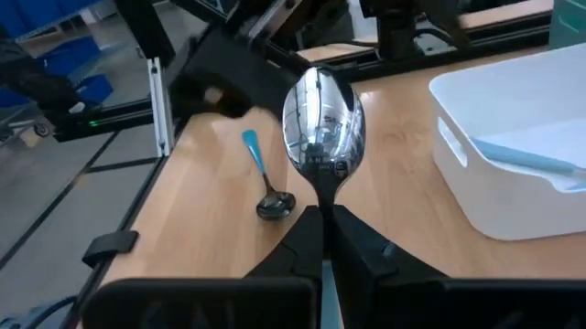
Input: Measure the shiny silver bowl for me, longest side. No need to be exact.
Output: 48 mm
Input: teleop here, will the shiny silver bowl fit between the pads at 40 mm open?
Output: yes
